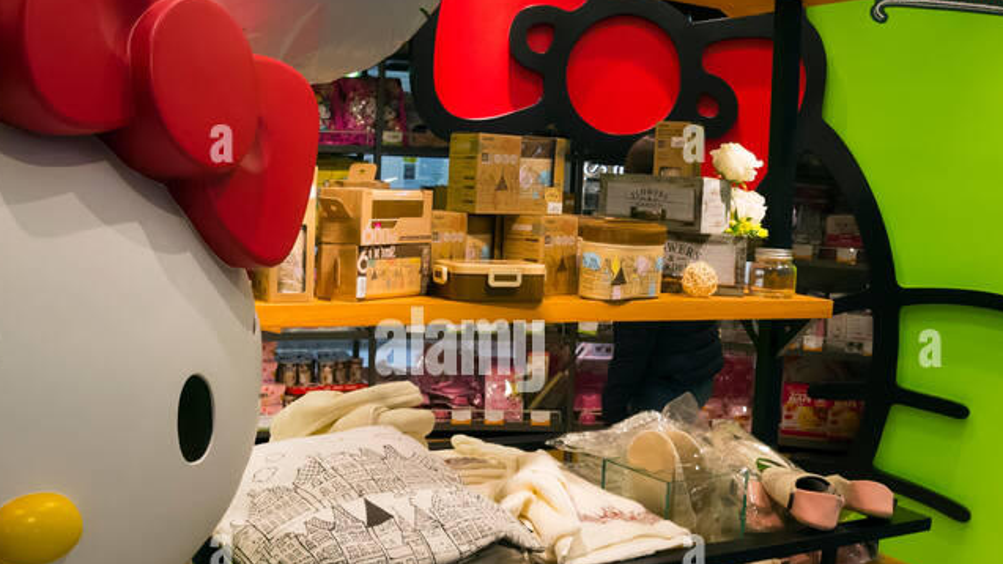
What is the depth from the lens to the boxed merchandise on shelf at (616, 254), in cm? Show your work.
Edges: (576, 258), (663, 258)
Physical size across the view: about 16.9 cm
Apparent size = 663 - 576 = 87 px
Focal length: about 1190 px
Distance = focal length * physical size / apparent size = 1190 * 16.9 / 87 = 231.2 cm
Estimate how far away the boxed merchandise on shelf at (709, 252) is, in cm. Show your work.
Edges: (662, 264), (747, 265)
Physical size across the view: about 18.4 cm
Apparent size = sqrt((747 - 662)^2 + (265 - 264)^2) = 85 px
Distance = focal length * physical size / apparent size = 1190 * 18.4 / 85 = 257.6 cm
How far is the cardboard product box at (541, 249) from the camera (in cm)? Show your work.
Edges: (548, 214), (548, 294)
Physical size across the view: about 15.2 cm
Apparent size = 294 - 214 = 80 px
Distance = focal length * physical size / apparent size = 1190 * 15.2 / 80 = 226.1 cm
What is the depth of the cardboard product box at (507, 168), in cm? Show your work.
Edges: (448, 173), (565, 173)
Physical size across the view: about 22.1 cm
Apparent size = 565 - 448 = 117 px
Distance = focal length * physical size / apparent size = 1190 * 22.1 / 117 = 224.8 cm
